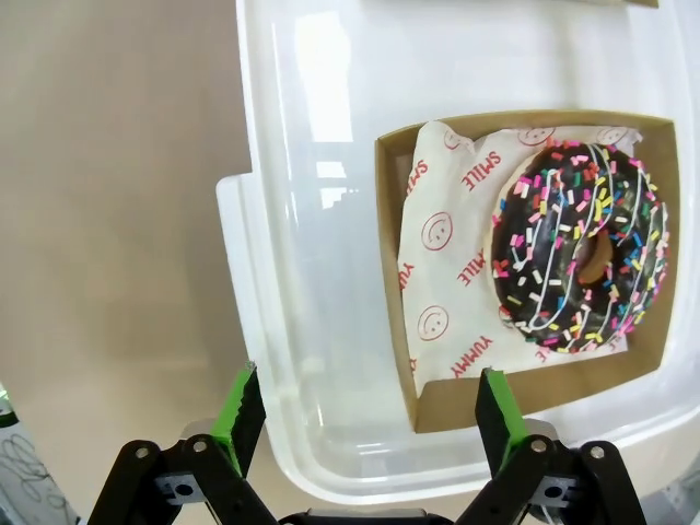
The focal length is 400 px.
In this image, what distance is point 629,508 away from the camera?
2.54 inches

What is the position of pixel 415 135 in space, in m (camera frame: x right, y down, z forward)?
(0.024, -0.051, 0.141)

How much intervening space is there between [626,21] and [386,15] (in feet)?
0.421

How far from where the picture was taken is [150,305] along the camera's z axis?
0.644 ft

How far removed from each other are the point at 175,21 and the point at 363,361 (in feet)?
0.636

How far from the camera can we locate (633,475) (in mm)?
238

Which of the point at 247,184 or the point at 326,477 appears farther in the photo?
the point at 326,477

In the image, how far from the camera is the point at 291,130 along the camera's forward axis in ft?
0.527

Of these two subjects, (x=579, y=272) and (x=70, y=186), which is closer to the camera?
(x=579, y=272)

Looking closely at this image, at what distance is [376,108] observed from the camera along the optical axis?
0.160 metres

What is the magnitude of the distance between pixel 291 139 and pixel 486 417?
0.134 meters

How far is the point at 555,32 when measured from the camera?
146 mm

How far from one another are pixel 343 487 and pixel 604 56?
26.5 centimetres

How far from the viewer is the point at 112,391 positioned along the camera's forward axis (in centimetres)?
21.5

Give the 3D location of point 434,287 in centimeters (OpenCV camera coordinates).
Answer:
(3.9, 0.7, 18.1)

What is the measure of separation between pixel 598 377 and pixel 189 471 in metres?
0.190

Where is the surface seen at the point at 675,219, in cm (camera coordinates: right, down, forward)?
(15.1, -2.5, 14.0)

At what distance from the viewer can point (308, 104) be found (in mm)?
158

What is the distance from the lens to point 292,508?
23.9 cm

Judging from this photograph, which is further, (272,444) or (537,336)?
(272,444)
